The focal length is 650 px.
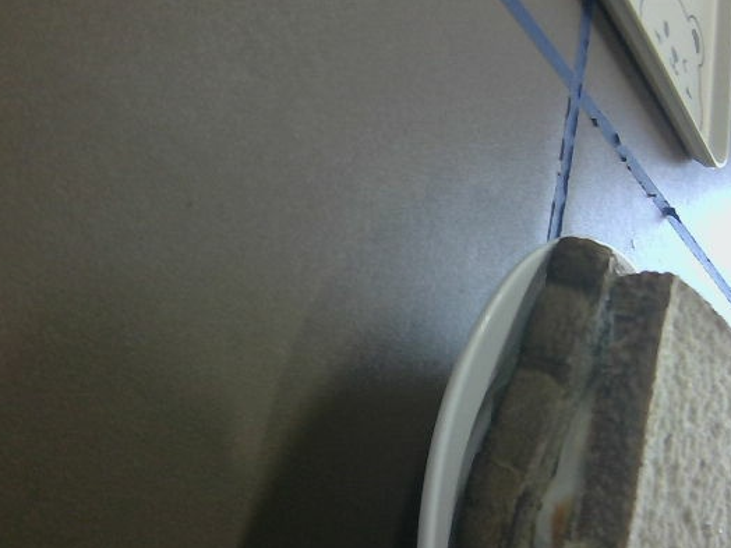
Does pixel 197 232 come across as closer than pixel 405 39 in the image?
Yes

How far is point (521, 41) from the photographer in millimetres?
258

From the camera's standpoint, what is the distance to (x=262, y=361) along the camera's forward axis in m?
0.15

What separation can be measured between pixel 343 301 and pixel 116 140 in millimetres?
71

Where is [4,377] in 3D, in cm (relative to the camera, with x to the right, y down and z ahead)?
(-6.3, 1.8, 11.5)

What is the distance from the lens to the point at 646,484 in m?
0.14

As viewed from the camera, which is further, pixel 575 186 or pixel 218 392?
pixel 575 186

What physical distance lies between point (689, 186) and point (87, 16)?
1.249ft

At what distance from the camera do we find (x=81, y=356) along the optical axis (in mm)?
125

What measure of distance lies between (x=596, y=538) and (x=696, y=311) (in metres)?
0.07

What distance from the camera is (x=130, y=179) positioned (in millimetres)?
135

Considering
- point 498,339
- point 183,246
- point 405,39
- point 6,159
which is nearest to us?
point 6,159

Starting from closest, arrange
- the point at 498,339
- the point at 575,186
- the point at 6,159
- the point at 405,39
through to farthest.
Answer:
1. the point at 6,159
2. the point at 498,339
3. the point at 405,39
4. the point at 575,186

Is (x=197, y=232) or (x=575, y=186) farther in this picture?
(x=575, y=186)

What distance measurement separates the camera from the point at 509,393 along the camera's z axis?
0.17 metres

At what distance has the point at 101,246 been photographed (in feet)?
0.42

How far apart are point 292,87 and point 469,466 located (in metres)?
0.11

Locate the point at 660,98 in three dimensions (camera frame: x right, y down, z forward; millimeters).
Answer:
(167, -100, 363)

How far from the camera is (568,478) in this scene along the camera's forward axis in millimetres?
150

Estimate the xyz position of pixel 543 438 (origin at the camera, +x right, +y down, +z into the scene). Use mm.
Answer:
(43, 40, 157)

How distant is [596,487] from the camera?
14.6 cm

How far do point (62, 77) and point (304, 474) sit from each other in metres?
0.10

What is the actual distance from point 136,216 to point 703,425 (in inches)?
5.94
